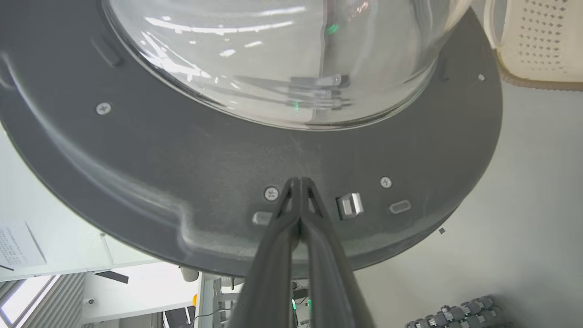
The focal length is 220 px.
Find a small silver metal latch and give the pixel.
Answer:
(350,205)

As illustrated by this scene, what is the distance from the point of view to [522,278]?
0.403 meters

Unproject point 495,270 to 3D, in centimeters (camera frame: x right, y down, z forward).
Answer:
(42.2, 18.4, 44.5)

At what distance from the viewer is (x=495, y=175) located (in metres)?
0.451

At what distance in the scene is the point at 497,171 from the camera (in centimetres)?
44.6

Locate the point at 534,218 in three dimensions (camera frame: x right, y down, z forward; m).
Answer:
(0.438, 0.065, 0.381)

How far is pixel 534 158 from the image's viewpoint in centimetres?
38.2

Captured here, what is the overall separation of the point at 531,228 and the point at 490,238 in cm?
8.1

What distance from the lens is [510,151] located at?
422 millimetres

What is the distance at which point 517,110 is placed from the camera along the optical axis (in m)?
0.410

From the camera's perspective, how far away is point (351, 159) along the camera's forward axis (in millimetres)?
163

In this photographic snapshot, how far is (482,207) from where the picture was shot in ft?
1.565
